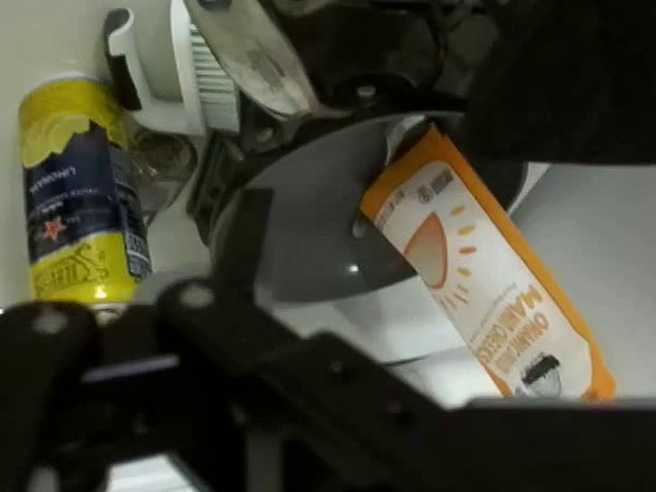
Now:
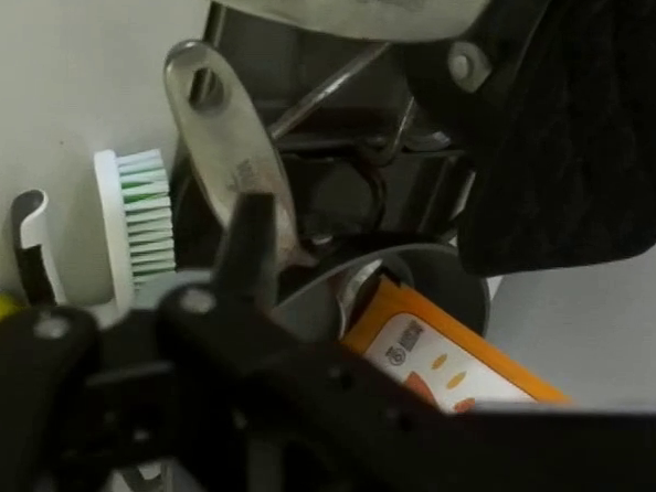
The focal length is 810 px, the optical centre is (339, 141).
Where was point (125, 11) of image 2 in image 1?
out of view
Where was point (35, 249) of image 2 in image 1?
[121, 57]
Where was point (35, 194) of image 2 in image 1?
[123, 12]
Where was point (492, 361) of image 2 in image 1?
[500, 224]
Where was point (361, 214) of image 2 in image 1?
[425, 67]
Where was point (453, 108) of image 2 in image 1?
[490, 9]
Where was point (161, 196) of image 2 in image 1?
hidden
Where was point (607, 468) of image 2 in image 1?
on the gripper
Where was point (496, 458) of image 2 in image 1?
on the gripper
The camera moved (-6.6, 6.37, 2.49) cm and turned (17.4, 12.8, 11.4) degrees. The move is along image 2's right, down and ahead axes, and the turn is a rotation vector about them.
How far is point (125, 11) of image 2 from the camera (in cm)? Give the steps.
Match in image 1: out of view, so can't triangulate
Depth ≈ 33.6 cm
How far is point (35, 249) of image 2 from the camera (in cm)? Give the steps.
Match in image 1: (121, 57)
Lens distortion: small
With the camera's turn undone = (121, 57) rotated by (-17.4, -12.8, -11.4) degrees = (-86, 379)
Parallax in y = 379 - 249 = 130 px
Pixels from centre = 379 - 141 = 238 px
Depth = (focal length * move down - pixels from centre * move ahead) / parallax = (810 * 6.37 - 238 * 2.49) / 130 = (5159.7 - 592.62) / 130 = 4567.08 / 130 = 35.1 cm
